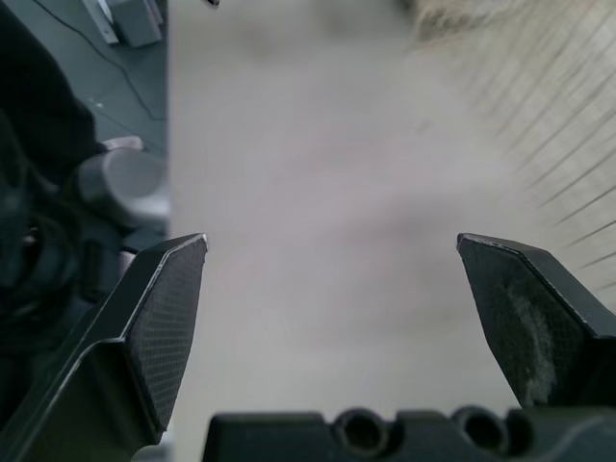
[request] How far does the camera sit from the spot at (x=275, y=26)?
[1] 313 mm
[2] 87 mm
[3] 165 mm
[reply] [1] 313 mm
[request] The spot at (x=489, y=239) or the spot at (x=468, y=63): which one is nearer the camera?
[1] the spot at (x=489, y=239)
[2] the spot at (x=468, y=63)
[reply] [1] the spot at (x=489, y=239)
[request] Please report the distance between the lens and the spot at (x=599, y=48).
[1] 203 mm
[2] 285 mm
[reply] [2] 285 mm
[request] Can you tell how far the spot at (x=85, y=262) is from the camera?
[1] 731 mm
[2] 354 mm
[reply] [2] 354 mm
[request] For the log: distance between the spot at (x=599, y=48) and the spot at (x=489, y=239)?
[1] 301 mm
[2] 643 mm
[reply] [1] 301 mm
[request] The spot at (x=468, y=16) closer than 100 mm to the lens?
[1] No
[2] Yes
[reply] [1] No
